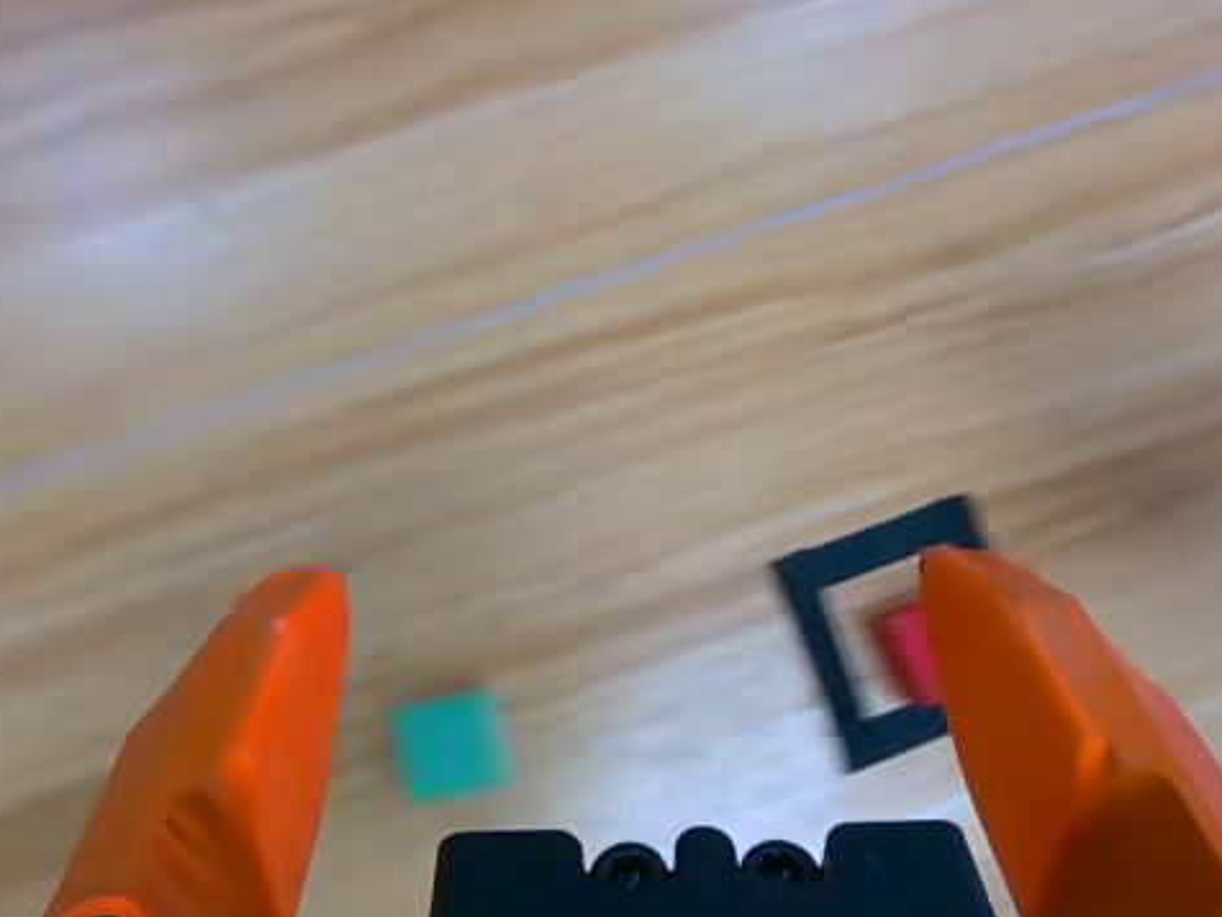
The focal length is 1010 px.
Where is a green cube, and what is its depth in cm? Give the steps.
Location: (453, 743)
Edges: (439, 698), (460, 798)
Size in pixels = sqrt((460 - 439)**2 + (798 - 698)**2) = 102 px
True size ~ 4.2 cm
Depth = focal length * true size / size in pixels = 1010 * 4.2 / 102 = 41.6 cm
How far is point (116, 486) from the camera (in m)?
0.471
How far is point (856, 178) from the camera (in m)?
0.493
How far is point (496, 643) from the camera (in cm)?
46.5
